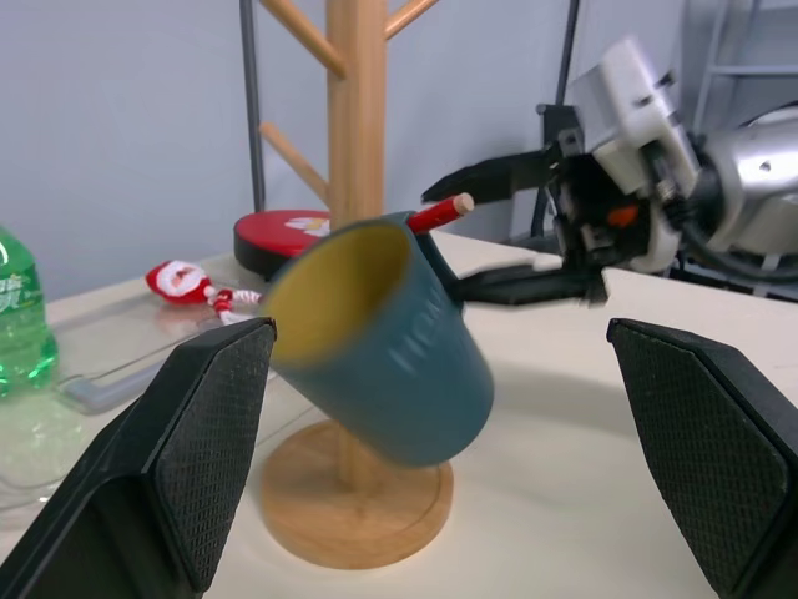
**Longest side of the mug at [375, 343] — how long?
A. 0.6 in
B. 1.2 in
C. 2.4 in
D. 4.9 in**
D. 4.9 in

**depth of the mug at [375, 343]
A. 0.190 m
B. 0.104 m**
A. 0.190 m

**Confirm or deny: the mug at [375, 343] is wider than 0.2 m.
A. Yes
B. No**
B. No

